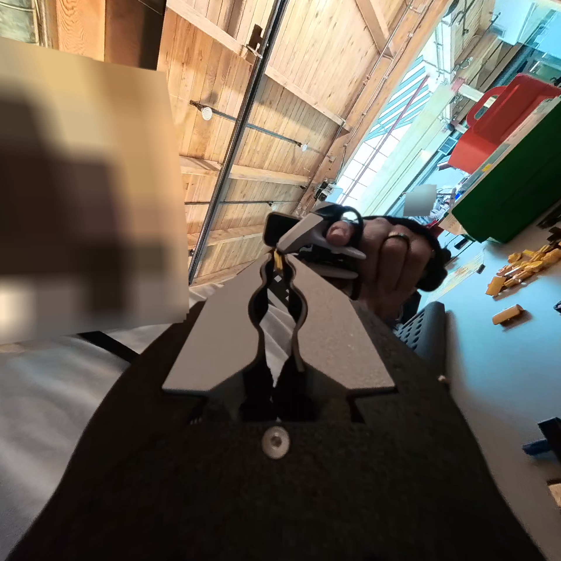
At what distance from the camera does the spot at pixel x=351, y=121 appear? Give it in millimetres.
4571
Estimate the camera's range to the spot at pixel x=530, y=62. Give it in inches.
162.4
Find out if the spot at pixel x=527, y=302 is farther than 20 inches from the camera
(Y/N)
N.
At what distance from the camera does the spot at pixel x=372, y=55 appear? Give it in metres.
4.051
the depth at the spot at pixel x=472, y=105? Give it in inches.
193.3
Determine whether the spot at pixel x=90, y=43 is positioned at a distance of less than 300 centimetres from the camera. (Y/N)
Y.
